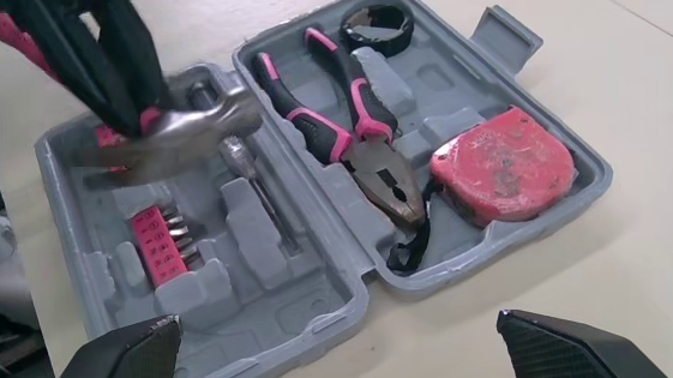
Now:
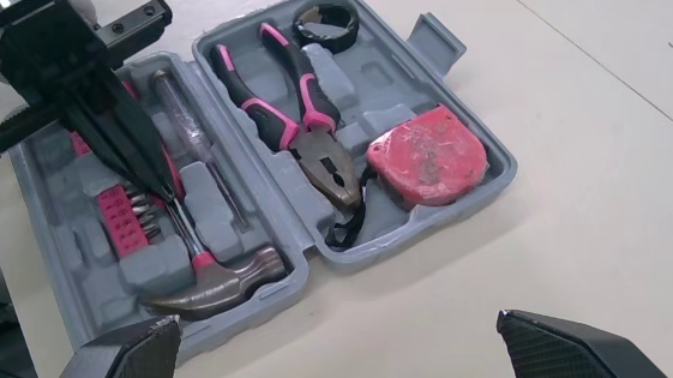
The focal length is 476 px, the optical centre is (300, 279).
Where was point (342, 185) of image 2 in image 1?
[403, 200]
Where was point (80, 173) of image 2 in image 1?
[115, 194]
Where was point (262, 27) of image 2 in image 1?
[307, 32]
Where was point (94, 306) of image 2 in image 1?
hidden
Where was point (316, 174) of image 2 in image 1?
[373, 188]
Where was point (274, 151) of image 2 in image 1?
[324, 164]
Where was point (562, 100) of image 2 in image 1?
[656, 95]
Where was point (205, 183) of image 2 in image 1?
[249, 200]
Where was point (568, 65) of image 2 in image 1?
[660, 55]
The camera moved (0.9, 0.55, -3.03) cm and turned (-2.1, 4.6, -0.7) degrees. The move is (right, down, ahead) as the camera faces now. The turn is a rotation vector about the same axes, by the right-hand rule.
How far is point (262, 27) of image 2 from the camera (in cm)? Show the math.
In image 1: (307, 32)
Lens distortion: small
Corrected for the turn = (307, 32) rotated by (2.1, -4.6, 0.7) degrees = (272, 9)
Parallax in y = 9 - 27 = -18 px
Pixels from centre = 9 - 279 = -270 px
Depth = (focal length * move down - pixels from centre * move ahead) / parallax = (476 * 0.55 - (-270) * (-3.03)) / (-18) = (261.8 - 818.1) / (-18) = -556.3 / (-18) = 30.9 cm
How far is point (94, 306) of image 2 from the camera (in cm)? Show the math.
In image 1: hidden, so can't triangulate
Depth by eye ~ 24.2 cm
